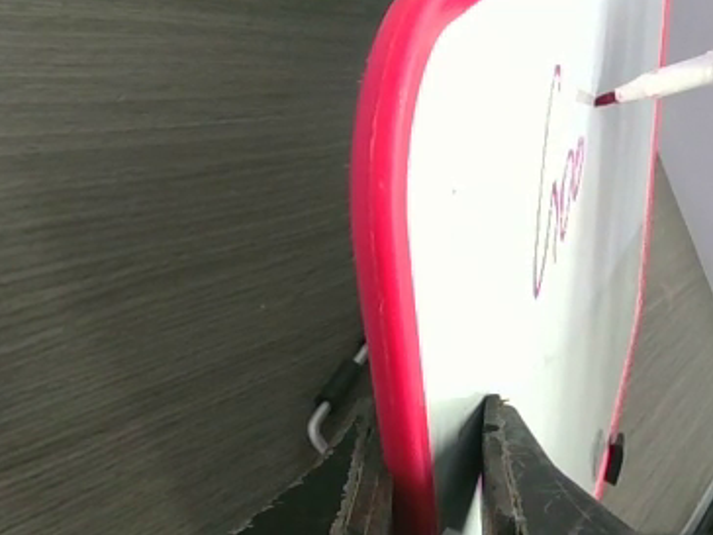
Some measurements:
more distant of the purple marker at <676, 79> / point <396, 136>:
purple marker at <676, 79>
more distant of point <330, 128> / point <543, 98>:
point <330, 128>
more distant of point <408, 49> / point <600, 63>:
point <600, 63>
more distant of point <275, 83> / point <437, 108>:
point <275, 83>
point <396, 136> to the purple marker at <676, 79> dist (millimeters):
163
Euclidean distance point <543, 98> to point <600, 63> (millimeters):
71
